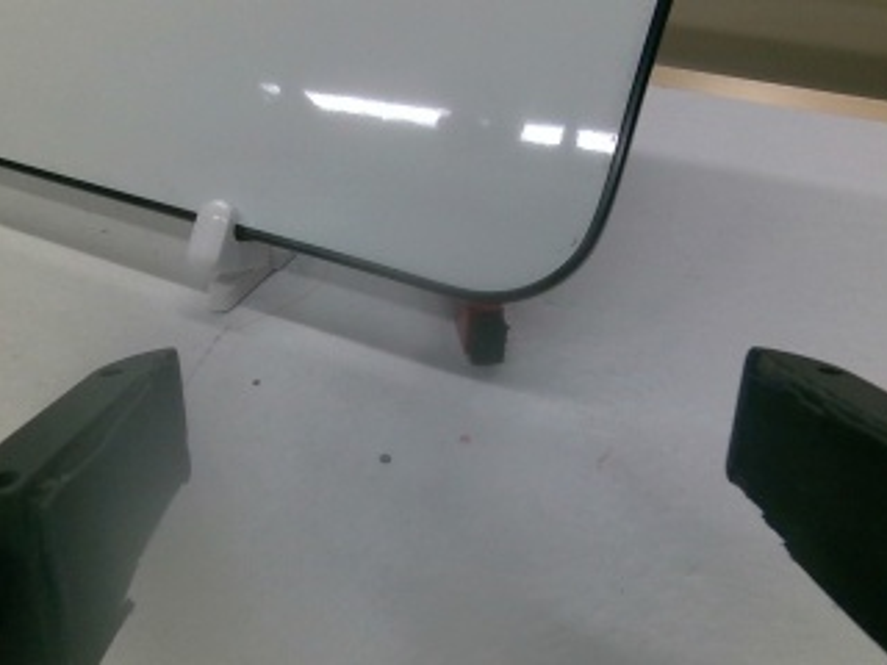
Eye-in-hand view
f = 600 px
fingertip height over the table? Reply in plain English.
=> The fingertips are 50 mm off the table.
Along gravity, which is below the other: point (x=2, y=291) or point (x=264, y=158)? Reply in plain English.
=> The one that's lower is point (x=2, y=291).
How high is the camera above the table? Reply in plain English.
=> The lens's height over the table is 132 mm.
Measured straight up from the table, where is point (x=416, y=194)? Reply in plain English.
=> Relative to the table, the height of point (x=416, y=194) is 43 mm.
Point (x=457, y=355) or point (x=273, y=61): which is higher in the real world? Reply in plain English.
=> Of point (x=457, y=355) and point (x=273, y=61), point (x=273, y=61) is higher.
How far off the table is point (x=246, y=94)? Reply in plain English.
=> Point (x=246, y=94) is 57 mm above the table.
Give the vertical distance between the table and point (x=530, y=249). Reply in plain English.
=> Point (x=530, y=249) is 37 mm above the table.
